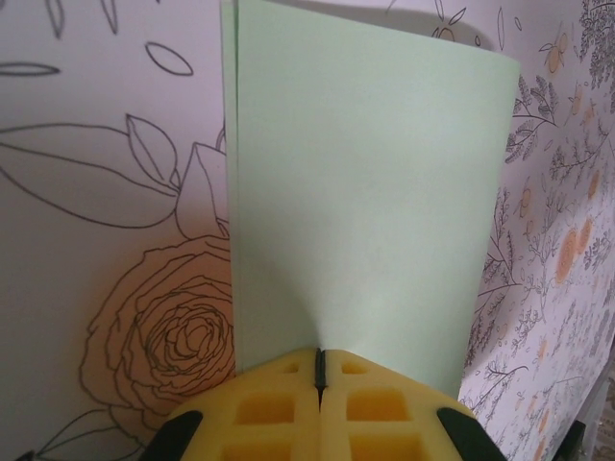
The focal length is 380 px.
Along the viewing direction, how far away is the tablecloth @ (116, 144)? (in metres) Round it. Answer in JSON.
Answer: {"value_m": 0.05}
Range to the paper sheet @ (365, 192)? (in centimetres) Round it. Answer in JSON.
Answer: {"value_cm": 9}
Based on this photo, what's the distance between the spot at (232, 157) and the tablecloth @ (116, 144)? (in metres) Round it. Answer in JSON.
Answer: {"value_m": 0.02}
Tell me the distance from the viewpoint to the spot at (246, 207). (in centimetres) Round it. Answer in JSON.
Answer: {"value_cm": 7}
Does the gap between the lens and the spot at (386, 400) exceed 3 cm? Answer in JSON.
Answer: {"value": true}
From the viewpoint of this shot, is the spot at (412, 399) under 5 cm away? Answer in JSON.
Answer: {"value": false}
